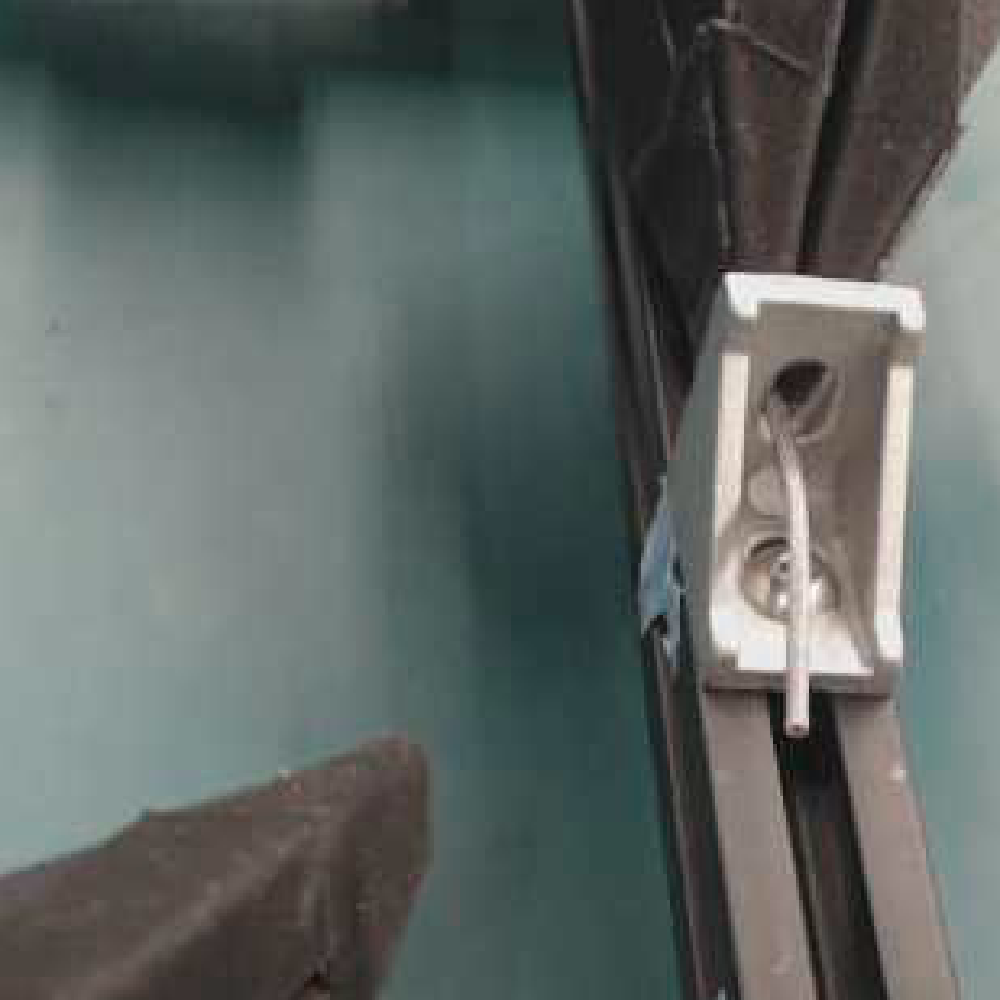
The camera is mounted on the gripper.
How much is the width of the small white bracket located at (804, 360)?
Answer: 2.2 centimeters
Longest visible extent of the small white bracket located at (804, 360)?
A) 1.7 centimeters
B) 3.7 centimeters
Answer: B
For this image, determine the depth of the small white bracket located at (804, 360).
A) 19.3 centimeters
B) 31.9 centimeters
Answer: A
